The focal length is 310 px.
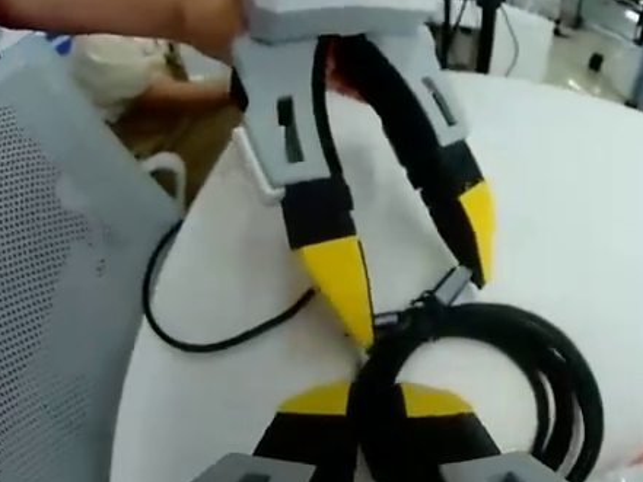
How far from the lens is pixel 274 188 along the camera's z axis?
0.11 m

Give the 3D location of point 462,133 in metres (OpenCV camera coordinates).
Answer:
(0.062, -0.050, 0.124)

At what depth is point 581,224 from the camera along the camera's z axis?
0.16 metres

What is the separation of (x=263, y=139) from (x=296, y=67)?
0.101 ft

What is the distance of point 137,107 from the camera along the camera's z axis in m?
0.53

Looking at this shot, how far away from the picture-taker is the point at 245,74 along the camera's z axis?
9.8 cm

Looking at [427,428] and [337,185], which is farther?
[337,185]

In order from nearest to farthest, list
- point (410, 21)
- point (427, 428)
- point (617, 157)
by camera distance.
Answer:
point (427, 428) < point (410, 21) < point (617, 157)

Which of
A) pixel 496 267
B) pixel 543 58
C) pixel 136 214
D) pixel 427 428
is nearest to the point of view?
pixel 427 428

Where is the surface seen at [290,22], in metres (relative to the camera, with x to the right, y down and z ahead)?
(-0.014, -0.076, 0.089)

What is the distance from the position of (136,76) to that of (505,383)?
2.270 ft

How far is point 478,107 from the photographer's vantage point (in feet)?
0.90

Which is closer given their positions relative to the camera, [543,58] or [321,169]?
[321,169]

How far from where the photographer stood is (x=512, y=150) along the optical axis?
21.8 cm

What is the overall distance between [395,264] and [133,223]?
167 millimetres

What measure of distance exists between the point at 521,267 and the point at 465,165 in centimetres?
7.1

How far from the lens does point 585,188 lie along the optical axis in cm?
17.8

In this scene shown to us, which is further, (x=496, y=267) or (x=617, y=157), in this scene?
(x=617, y=157)

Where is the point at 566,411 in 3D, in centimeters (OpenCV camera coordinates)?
(10.2, 7.5, 8.6)

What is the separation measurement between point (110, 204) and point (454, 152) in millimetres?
197

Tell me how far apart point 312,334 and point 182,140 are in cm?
64.7

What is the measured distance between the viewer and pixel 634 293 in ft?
0.38

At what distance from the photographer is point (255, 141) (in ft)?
0.33
